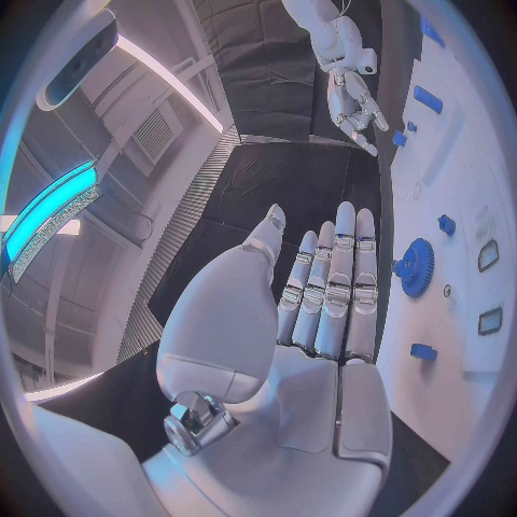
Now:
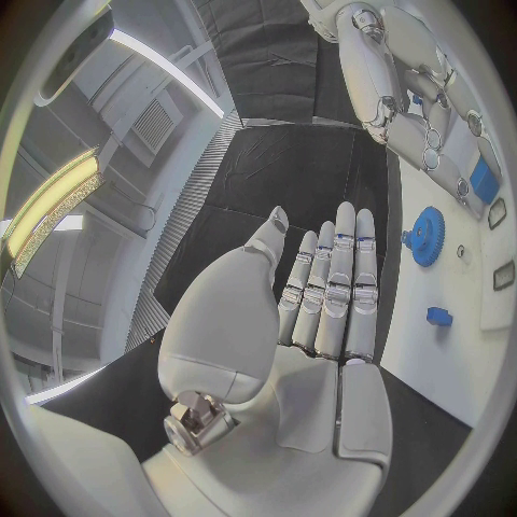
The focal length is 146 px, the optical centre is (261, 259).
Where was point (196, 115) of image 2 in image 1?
[196, 128]
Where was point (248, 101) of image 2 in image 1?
[246, 118]
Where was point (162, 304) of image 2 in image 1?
[155, 316]
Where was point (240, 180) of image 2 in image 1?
[237, 196]
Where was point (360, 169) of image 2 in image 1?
[355, 187]
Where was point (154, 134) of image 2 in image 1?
[154, 144]
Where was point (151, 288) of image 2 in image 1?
[145, 298]
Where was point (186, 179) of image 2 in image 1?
[184, 191]
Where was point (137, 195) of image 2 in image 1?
[135, 204]
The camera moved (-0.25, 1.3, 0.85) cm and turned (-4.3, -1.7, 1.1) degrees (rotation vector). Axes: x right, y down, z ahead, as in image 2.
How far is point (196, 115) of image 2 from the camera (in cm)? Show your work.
In image 1: (196, 128)
Lens distortion: too large to triangulate
Depth by eye ≈ 173.1 cm
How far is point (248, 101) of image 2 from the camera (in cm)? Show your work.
In image 1: (246, 118)
Lens distortion: small
Without the rotation = (246, 118) rotated by (4.3, 1.7, -1.1) degrees = (246, 96)
Shift in y = 96 - 101 = -5 px, too small to triangulate
Depth by eye ≈ 107.3 cm
